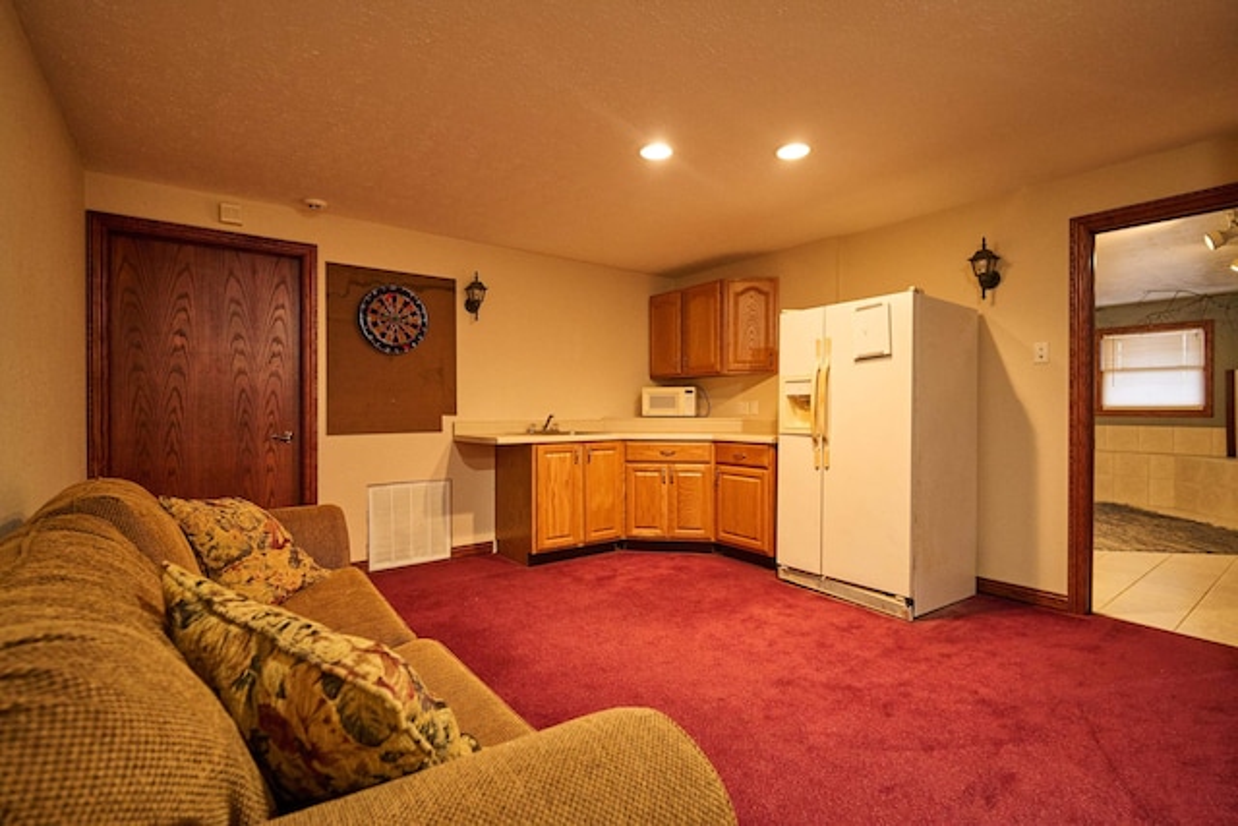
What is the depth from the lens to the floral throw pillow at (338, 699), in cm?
72.2
